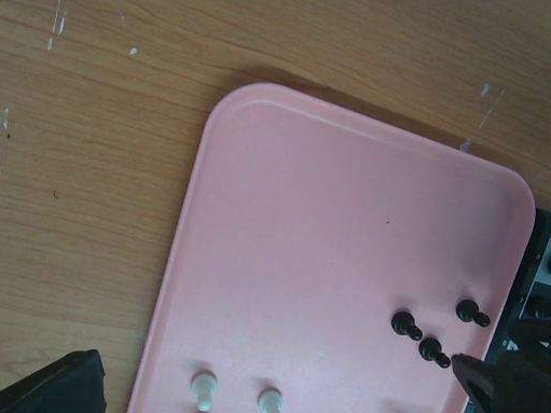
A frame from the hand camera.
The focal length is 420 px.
lens-to-pixel (438,222) distance (inches) = 11
the wood-grain tabletop seen at (171,51) range from camera (inches) = 9
distance from pixel (370,145) to the wood-grain tabletop seen at (171,51) (inches) = 5
range to pixel (409,57) (inches) = 10
3D distance between pixel (176,342) and pixel (438,222) (inches) = 7
pixel (479,221) depth (from camera) (inches) = 11
